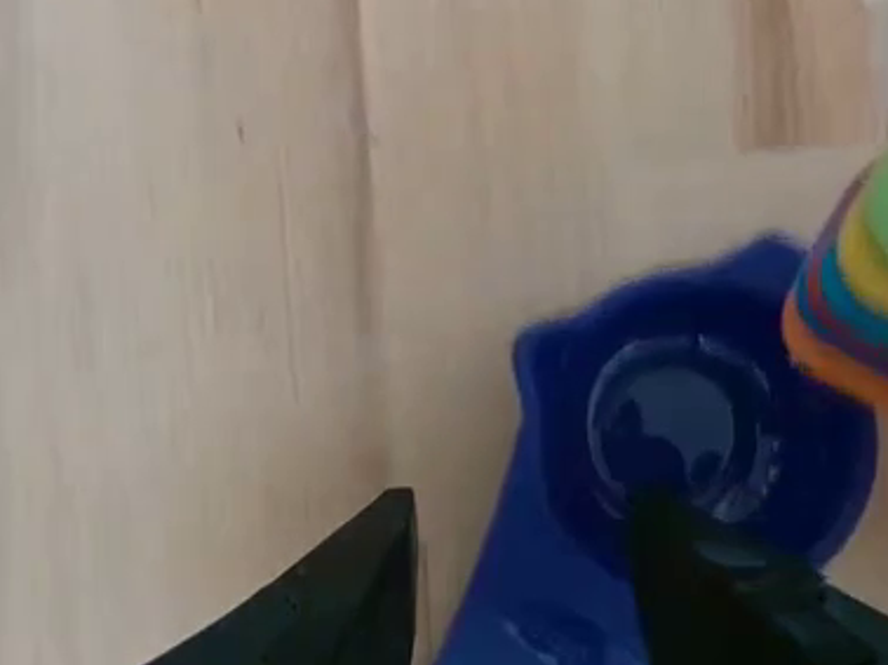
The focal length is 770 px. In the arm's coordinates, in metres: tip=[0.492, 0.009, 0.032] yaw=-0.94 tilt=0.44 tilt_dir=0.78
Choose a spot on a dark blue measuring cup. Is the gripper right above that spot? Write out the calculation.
Dark blue measuring cup: at (670, 402)
Where the gripper would land: (530, 506)
Offset right in the picture: about 0.023 m
Offset up in the picture: about 0.018 m
Picture right, in the arm's axes = (cos(yaw), sin(yaw)) = (cos(-0.94), sin(-0.94)) = (0.590, -0.808)
Picture up, in the arm's axes = (-sin(yaw), cos(yaw)) = (0.808, 0.590)
Move = offset right * picture right + offset up * picture up = 0.023 * (0.590, -0.808) + 0.018 * (0.808, 0.590) = (0.028, -0.008) m
New position = tip + move = (0.492, 0.009) + (0.028, -0.008) = (0.520, 0.001) m
Distance to move = sqrt(0.028^2 + (-0.008)^2) = 0.029 m
Lined up (within 0.02 m)? 0.029 >= 0.02, so no
